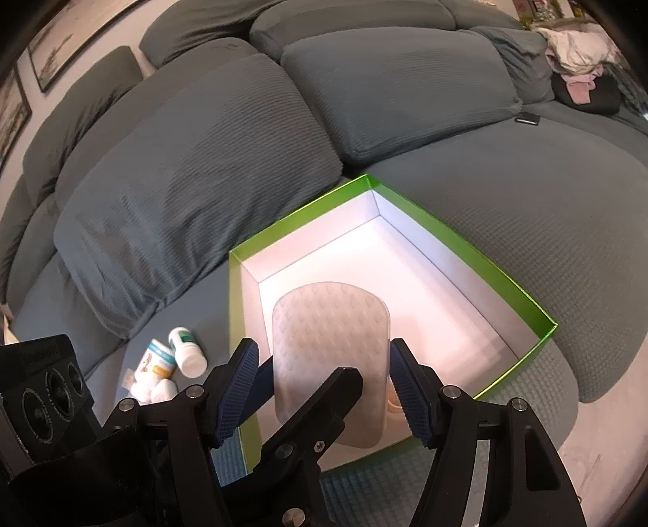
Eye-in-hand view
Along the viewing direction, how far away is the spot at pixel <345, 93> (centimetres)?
around 39.2 cm
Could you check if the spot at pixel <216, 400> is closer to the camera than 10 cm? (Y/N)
Y
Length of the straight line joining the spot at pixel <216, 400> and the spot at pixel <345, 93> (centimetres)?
around 52.1 cm
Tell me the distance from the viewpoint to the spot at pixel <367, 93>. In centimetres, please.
around 39.3 cm
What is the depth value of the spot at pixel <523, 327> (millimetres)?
around 127 mm
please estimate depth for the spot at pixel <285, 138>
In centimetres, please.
around 39.2 cm
